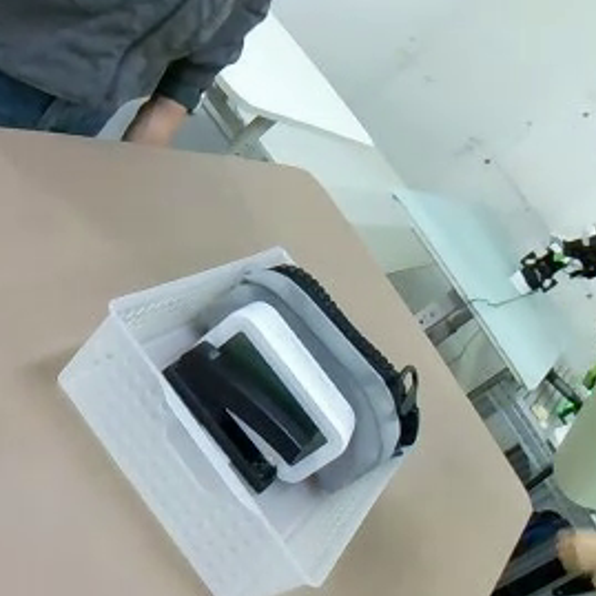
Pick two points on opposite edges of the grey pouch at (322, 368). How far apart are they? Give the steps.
True span ≈ 18.3 cm
Edge pixels: (255, 273), (387, 459)
Span in the image = √((387 - 255)² + (459 - 273)²) = 228 px
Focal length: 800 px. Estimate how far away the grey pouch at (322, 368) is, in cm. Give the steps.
Depth = focal length · true span / span in the image = 800 · 18.3 / 228 = 64.2 cm
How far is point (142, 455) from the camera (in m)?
0.50
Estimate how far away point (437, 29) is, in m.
3.39
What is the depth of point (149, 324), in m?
0.57
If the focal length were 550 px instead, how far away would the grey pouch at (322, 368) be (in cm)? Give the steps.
Depth = focal length · true span / span in the image = 550 · 18.3 / 228 = 44.1 cm
